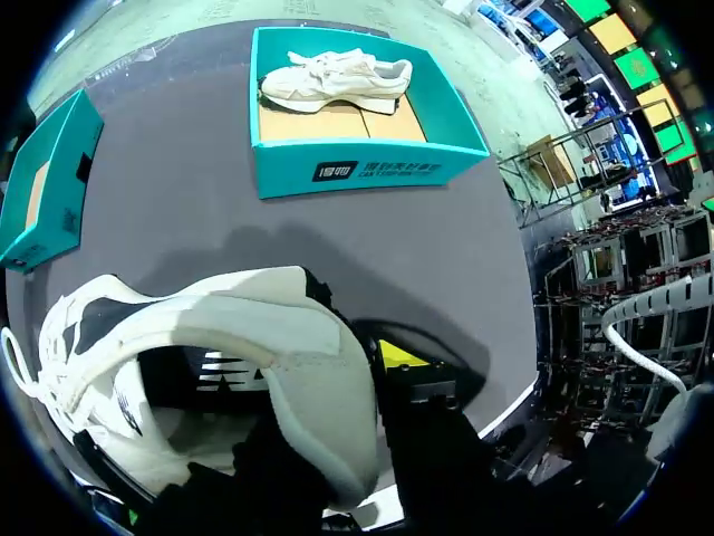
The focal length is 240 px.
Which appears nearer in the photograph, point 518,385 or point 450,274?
point 450,274

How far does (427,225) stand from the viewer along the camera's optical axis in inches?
17.20

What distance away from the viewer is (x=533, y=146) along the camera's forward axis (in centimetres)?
202.4

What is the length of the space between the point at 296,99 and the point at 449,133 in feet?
0.984

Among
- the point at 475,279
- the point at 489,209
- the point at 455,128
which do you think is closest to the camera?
the point at 455,128

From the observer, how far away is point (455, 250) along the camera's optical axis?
453 millimetres

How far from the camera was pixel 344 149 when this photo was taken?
0.256 metres

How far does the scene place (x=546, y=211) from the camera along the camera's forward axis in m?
2.102

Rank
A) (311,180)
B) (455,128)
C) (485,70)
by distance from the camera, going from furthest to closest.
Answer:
1. (485,70)
2. (455,128)
3. (311,180)

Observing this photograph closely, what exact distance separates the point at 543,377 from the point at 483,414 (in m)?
2.202

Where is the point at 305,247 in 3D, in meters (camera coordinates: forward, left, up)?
(0.349, 0.086, 0.015)

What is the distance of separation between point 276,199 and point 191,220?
14.2 centimetres

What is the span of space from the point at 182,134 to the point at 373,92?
0.367 m

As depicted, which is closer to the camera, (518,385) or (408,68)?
(408,68)

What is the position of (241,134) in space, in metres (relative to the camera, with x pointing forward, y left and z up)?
(0.337, 0.212, 0.215)

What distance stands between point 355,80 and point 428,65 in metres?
0.205

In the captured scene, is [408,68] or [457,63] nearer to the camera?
[408,68]

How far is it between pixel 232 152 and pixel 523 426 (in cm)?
285.2

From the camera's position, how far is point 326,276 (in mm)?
354

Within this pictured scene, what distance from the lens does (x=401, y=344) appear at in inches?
14.91

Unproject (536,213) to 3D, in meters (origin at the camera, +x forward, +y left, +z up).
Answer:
(1.856, -1.720, 0.426)

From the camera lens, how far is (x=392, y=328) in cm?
37.7

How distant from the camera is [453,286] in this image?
0.437 m
